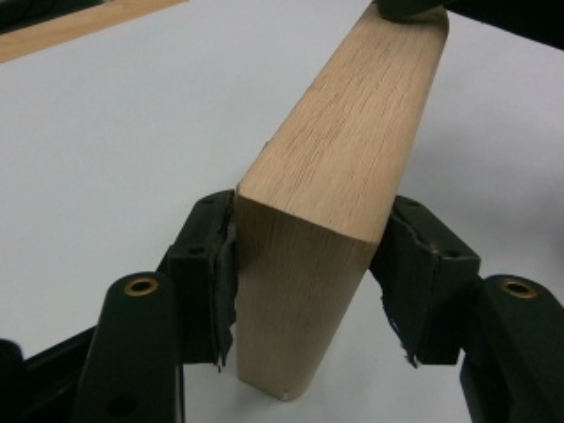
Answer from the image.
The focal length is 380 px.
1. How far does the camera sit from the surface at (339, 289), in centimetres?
Maybe 8.3 centimetres.
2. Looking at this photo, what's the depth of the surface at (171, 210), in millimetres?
I'd estimate 226 millimetres.
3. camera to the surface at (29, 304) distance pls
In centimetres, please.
Approximately 18.2 centimetres.
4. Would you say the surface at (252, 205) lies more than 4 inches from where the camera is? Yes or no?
no
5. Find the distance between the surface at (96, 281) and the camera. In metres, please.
0.193 metres or so.
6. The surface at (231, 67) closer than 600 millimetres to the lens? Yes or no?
yes
